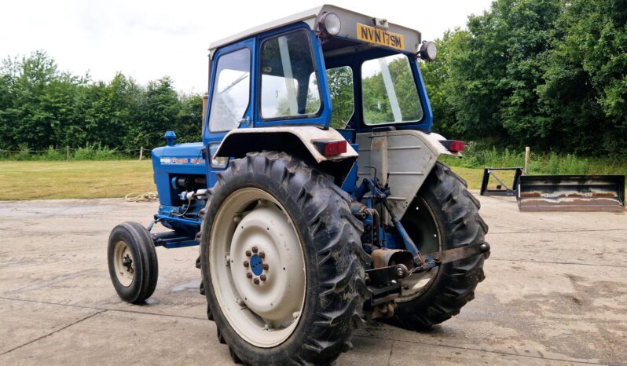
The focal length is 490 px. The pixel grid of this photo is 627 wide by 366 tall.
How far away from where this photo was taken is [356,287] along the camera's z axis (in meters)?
2.68

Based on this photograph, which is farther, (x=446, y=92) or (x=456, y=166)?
(x=446, y=92)

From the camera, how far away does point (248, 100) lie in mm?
3842

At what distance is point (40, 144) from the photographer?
38.2 meters

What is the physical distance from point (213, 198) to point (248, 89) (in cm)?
101

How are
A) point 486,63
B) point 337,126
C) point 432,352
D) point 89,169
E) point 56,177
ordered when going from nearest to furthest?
point 432,352 < point 337,126 < point 56,177 < point 89,169 < point 486,63

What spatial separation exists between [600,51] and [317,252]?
2199cm

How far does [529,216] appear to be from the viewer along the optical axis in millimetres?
10117

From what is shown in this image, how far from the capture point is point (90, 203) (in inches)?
527

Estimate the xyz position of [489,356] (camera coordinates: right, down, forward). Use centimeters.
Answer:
(120, 119, 335)

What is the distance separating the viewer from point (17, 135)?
37.8 m

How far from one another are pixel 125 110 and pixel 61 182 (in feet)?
75.0

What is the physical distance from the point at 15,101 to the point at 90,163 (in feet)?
52.6

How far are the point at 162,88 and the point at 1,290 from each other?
3546cm

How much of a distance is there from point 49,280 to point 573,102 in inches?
1010

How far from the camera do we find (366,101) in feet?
14.5

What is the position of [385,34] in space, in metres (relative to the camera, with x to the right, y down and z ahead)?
(0.54, -1.11, 3.67)

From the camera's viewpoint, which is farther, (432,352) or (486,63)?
(486,63)

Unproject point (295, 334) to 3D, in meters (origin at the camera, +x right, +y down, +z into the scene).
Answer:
(-0.10, 0.87, 2.81)

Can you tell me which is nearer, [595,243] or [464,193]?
[464,193]

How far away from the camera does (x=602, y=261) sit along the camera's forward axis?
6270 millimetres

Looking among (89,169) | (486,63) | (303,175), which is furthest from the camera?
(486,63)

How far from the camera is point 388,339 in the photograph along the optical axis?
3719 mm
